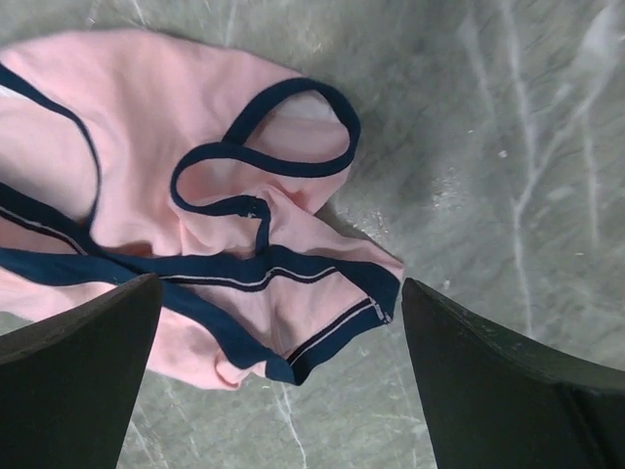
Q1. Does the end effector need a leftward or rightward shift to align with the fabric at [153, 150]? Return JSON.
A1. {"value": "left"}

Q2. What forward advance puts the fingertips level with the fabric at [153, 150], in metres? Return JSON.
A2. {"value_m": 0.052}

